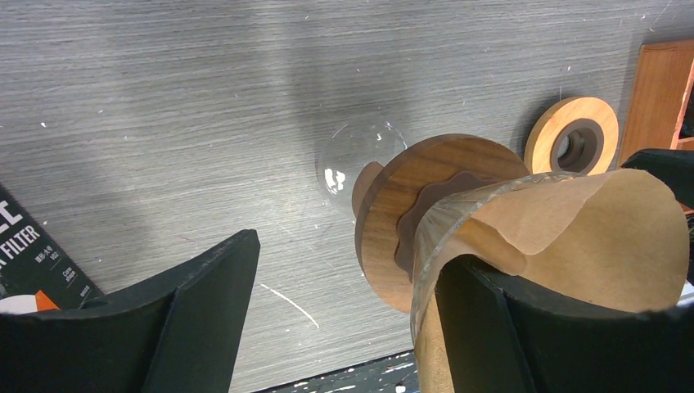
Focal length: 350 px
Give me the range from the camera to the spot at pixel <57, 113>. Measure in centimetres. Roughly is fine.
24 cm
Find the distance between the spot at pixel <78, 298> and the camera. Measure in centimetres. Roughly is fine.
26 cm
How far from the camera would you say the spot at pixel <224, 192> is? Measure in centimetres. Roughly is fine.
29 cm
